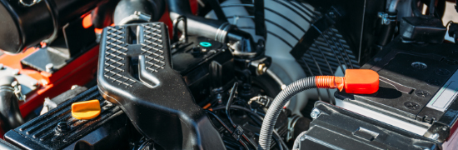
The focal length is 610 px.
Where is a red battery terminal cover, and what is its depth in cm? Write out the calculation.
Location: (351, 82)
Edge pixels: (315, 82), (378, 81)
Apparent span = √((378 − 315)² + (82 − 81)²) = 63 px
Physical span ≈ 9.7 cm
Depth = focal length × physical span ÷ apparent span = 610 × 9.7 ÷ 63 = 93.9 cm
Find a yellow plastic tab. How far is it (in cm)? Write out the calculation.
Location: (86, 109)
Edge pixels: (72, 112), (99, 107)
Apparent span = √((99 − 72)² + (112 − 107)²) = 27 px
Physical span ≈ 4.8 cm
Depth = focal length × physical span ÷ apparent span = 610 × 4.8 ÷ 27 = 108.4 cm
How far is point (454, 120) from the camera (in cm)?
90.3
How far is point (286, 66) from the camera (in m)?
1.49
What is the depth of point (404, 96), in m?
0.96
